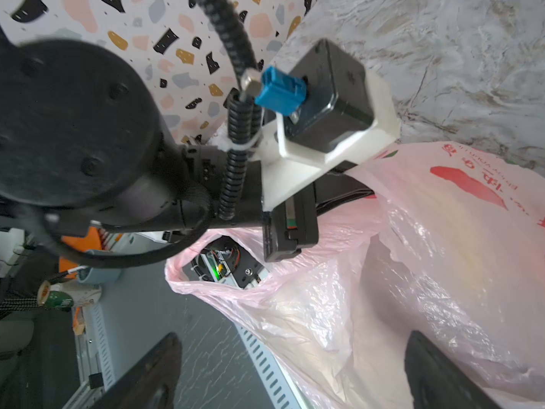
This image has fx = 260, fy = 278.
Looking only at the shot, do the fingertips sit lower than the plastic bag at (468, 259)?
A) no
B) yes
B)
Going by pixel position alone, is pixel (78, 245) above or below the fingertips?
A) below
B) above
B)
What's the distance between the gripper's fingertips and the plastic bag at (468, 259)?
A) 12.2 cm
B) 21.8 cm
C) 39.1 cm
A)
